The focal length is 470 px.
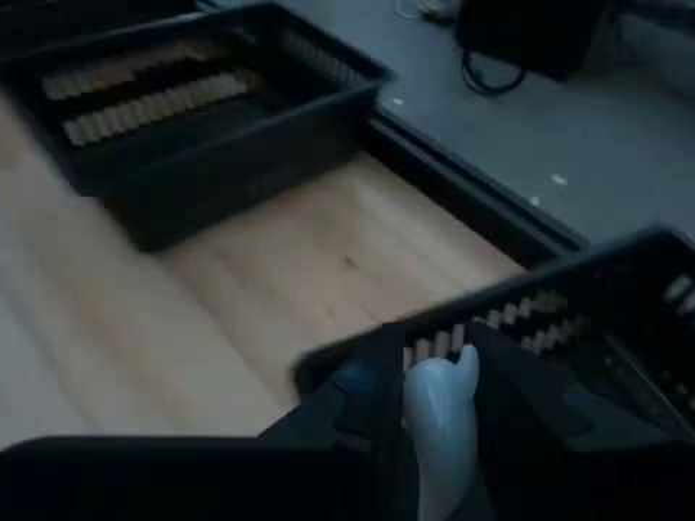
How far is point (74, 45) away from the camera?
0.238m

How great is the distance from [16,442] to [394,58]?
2160 millimetres

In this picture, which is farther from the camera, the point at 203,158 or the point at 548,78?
the point at 548,78

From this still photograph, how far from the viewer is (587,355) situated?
191 mm

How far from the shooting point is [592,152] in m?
1.697

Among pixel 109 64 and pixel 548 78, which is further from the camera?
pixel 548 78

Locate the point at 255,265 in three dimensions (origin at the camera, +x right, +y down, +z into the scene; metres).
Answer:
(-0.042, 0.002, 0.224)

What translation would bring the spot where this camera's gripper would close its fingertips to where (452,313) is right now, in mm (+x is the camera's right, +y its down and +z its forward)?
(12, -3, 35)

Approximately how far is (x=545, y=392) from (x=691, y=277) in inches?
5.45

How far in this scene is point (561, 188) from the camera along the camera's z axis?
1.544 metres

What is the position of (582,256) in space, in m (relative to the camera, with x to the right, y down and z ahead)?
(0.083, -0.001, 0.160)

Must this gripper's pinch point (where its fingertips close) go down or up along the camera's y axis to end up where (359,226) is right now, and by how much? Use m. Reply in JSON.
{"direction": "up", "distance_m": 0.036}

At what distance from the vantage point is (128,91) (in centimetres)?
26.0

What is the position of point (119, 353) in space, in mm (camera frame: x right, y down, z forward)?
(-89, 37, 192)

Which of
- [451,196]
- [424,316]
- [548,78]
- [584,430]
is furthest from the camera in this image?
[548,78]

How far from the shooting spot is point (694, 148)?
176.1 cm

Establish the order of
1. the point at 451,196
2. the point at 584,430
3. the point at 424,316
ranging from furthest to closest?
the point at 451,196, the point at 424,316, the point at 584,430

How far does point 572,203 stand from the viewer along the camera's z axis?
4.926ft

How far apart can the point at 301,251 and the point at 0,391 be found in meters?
0.126

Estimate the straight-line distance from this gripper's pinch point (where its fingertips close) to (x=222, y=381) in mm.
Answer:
106

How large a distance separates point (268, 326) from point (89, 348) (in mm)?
69

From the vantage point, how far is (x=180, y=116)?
28.3 cm

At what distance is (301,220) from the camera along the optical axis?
244 millimetres

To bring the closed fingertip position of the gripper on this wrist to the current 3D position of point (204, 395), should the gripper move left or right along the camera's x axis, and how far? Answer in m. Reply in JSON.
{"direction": "left", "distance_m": 0.073}

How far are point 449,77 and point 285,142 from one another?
198.3cm

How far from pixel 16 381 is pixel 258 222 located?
11.6 centimetres

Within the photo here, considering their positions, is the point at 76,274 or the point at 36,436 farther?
the point at 76,274
